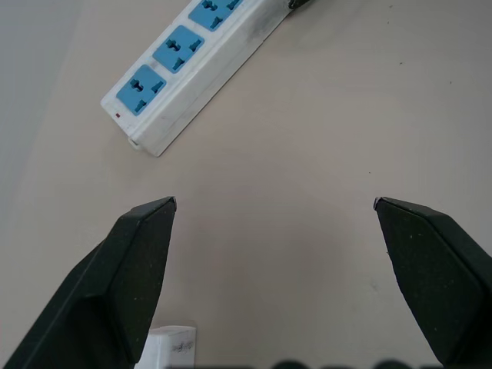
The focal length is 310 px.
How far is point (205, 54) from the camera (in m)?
0.208
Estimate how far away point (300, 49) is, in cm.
21.9
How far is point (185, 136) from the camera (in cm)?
22.9
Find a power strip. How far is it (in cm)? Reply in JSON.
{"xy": [214, 34], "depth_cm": 21.0}
